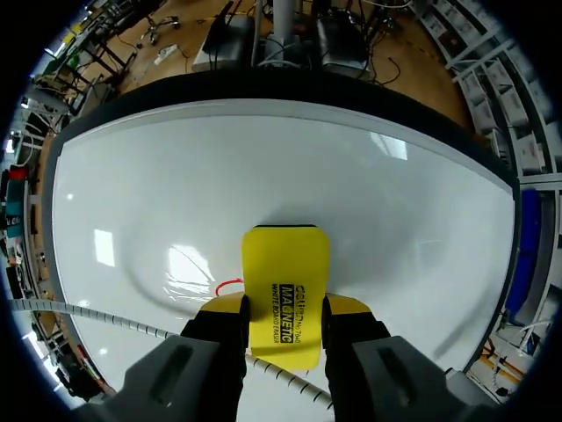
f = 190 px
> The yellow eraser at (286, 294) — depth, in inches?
3.8 inches.
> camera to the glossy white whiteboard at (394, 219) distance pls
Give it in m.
0.134 metres.
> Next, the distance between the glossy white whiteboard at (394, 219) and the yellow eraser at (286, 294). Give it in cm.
10.5 centimetres.
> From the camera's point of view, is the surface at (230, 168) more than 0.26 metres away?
No.
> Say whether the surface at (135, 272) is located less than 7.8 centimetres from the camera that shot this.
No.
